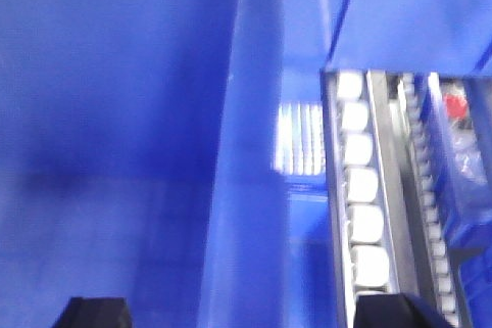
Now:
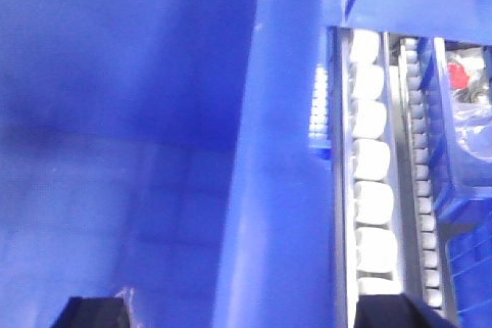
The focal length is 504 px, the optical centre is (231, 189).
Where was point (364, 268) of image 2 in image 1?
[361, 282]
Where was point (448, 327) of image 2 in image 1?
on the gripper
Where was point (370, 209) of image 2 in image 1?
[362, 229]
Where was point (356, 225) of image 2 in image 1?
[351, 244]
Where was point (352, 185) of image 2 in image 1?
[346, 208]
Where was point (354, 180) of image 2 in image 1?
[347, 203]
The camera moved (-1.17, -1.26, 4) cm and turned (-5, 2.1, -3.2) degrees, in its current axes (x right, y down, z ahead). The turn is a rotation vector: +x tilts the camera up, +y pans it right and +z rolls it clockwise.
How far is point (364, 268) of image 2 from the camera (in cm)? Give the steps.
In image 1: (361, 282)
Lens distortion: small
Without the rotation = (361, 282) rotated by (5, -2.1, 3.2) degrees = (336, 243)
Parallax in x = 336 - 364 = -28 px
Pixels from centre = 336 - 231 = 105 px
Depth = (focal length · move right - pixels from centre · move ahead) / parallax = (504 · (-1.17) - 105 · 4) / (-28) = (-589.68 - 420) / (-28) = -1009.68 / (-28) = 36.1 cm
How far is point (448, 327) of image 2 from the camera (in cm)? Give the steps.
In image 1: it moves with the camera, so can't triangulate
Estimated depth ≈ 9.5 cm
